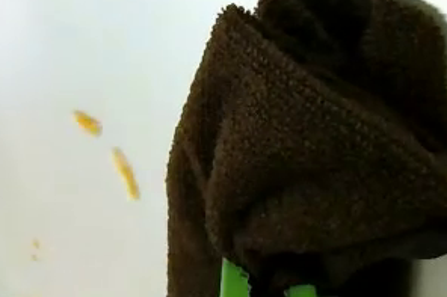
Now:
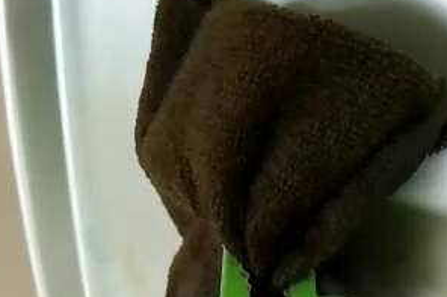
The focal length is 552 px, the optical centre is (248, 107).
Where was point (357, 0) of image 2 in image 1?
hidden
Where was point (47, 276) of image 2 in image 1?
out of view
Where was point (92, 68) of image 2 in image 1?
out of view
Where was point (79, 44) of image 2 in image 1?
out of view
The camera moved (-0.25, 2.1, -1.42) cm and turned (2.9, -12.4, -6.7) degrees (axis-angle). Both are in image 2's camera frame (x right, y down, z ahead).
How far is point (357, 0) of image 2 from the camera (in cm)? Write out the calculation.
Same point in image 1: hidden, so can't triangulate
Depth by eye ~ 16.4 cm
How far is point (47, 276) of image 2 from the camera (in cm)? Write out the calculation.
Same point in image 1: out of view, so can't triangulate
Depth by eye ~ 30.3 cm
